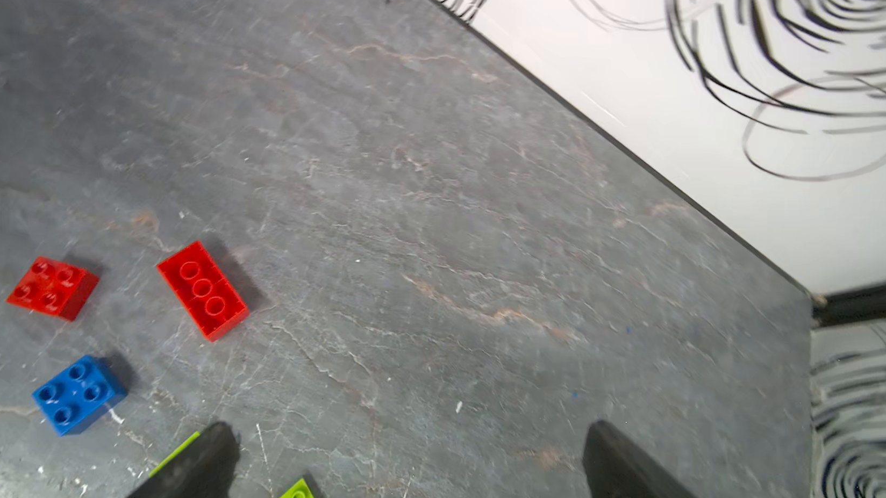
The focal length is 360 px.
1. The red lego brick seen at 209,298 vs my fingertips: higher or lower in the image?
Higher
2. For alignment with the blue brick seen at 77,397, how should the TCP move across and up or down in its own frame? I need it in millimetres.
Left by 210 millimetres, down by 100 millimetres
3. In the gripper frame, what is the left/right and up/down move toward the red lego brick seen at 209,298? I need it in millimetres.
Left by 150 millimetres, down by 73 millimetres
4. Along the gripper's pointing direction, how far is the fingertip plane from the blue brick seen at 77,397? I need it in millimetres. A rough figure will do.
92 millimetres
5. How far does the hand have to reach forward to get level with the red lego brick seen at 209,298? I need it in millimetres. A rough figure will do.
149 millimetres
